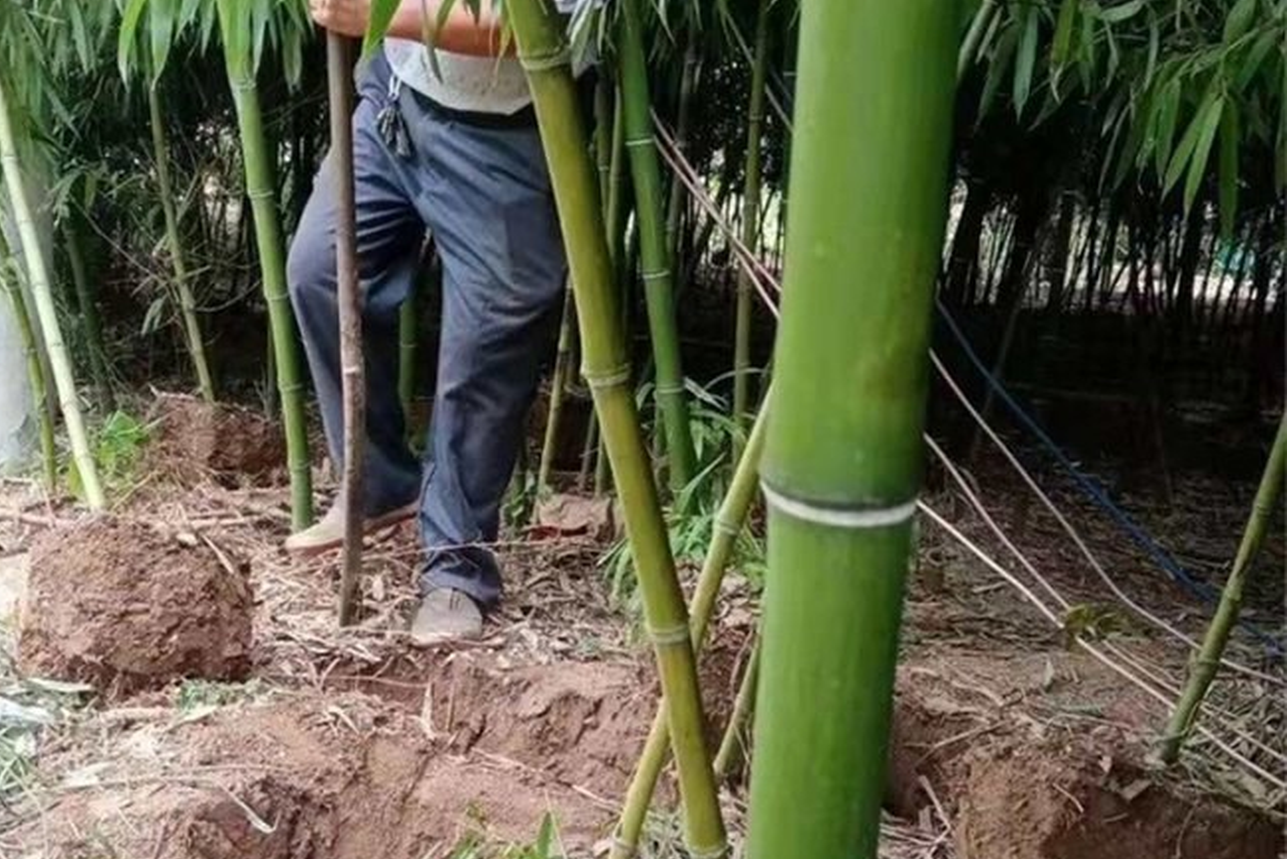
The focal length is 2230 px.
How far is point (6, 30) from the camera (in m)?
4.169
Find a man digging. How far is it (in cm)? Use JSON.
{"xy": [470, 215], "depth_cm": 363.3}
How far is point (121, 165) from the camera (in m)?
5.052
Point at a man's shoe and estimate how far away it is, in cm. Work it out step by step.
Position in the image: (332, 528)
Edge pixels: (286, 544), (417, 508)
Size in the image = √((417 − 286)² + (544 − 508)²) = 136 px
True size ≈ 24.5 cm
Distance = focal length × true size ÷ size in the image = 2230 × 24.5 ÷ 136 = 401.7 cm
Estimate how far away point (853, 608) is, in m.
1.790
